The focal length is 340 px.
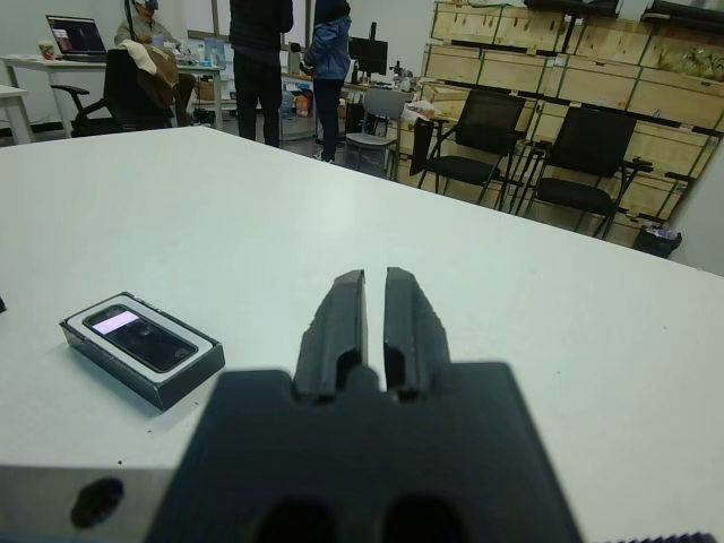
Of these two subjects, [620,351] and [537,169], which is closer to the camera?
[620,351]

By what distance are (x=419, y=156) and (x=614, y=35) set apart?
4.598 ft

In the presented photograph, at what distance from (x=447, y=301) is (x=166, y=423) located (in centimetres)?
26.5

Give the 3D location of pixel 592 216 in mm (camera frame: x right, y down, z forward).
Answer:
(1481, -500, 2268)

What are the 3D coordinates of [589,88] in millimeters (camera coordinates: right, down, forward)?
(1398, -1303, 2145)

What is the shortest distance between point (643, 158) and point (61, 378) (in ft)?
9.303

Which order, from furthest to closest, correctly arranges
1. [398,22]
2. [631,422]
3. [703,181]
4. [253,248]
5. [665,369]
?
[398,22], [703,181], [253,248], [665,369], [631,422]

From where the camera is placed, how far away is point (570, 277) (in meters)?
0.438

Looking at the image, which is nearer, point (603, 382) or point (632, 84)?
point (603, 382)

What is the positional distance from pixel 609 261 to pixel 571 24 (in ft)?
8.324

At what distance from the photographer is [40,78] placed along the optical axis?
2533 millimetres

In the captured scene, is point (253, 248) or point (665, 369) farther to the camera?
point (253, 248)

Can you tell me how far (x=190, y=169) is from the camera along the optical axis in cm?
60.9

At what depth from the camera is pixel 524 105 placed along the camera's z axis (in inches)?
92.54

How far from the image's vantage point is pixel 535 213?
7.890 ft

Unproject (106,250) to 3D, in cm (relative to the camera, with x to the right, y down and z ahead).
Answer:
(-28.4, -4.3, 35.6)

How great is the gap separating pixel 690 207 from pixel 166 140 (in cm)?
275.9

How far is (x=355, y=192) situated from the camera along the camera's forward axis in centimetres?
61.3

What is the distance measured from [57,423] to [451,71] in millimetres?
3103

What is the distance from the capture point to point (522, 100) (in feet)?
7.250

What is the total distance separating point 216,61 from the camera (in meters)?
2.932

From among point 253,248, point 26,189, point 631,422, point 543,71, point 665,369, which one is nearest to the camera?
point 631,422

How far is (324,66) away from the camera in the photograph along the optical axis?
247.4 cm
